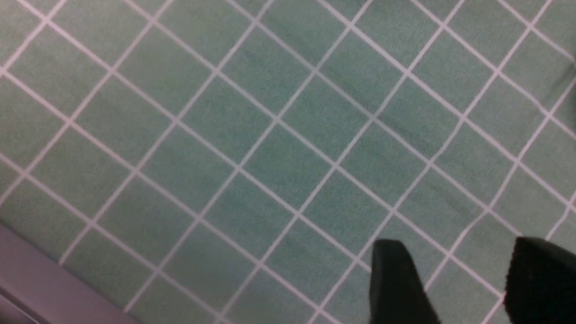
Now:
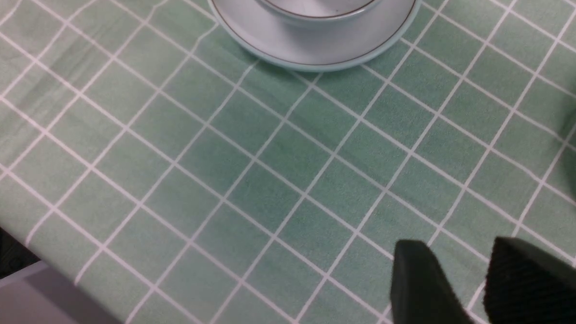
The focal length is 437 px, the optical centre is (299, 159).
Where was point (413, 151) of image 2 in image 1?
[410, 72]
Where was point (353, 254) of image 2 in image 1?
[330, 190]
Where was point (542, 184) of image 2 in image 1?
[549, 118]
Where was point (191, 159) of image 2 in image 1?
[134, 66]
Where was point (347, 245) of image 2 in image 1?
[324, 180]
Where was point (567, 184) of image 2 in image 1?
[575, 119]
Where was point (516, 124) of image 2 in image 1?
[531, 45]
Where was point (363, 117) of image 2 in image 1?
[354, 23]
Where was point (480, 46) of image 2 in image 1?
out of view
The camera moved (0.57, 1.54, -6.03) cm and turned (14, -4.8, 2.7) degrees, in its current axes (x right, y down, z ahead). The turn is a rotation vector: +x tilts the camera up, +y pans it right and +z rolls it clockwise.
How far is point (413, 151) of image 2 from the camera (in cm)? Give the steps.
Same point in image 1: (410, 72)
Lens distortion: small
Without the rotation = (410, 72) rotated by (-14, 4.8, -2.7) degrees = (446, 173)
Shift in x = 446 - 413 = 33 px
Pixels from centre = 446 - 299 = 147 px
Depth = (focal length · move right - pixels from centre · move ahead) / shift = (437 · 0.57 - 147 · (-6.03)) / 33 = (249.09 - (-886.41)) / 33 = 1135.5 / 33 = 34.4 cm
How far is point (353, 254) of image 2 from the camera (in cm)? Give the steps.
Same point in image 1: (330, 190)
Lens distortion: small
Without the rotation = (330, 190) rotated by (-14, 4.8, -2.7) degrees = (374, 300)
Shift in y = 300 - 254 = 46 px
Pixels from centre = 300 - 159 = 141 px
Depth = (focal length · move down - pixels from centre · move ahead) / shift = (437 · 1.54 - 141 · (-6.03)) / 46 = (672.98 - (-850.23)) / 46 = 1523.21 / 46 = 33.1 cm
